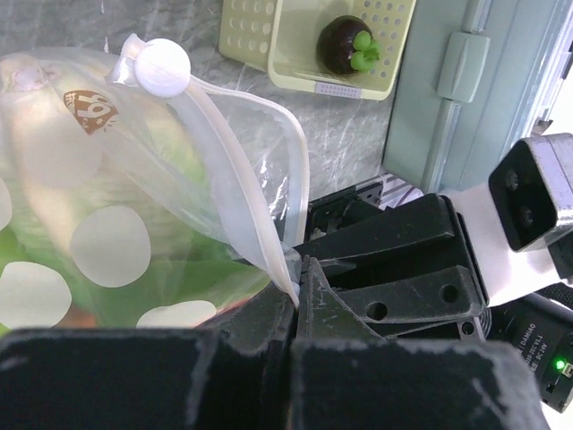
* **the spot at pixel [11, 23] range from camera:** 26.5 cm.
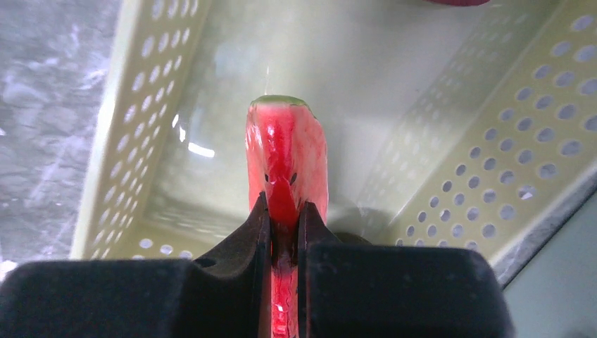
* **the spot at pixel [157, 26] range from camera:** 12.1 cm.
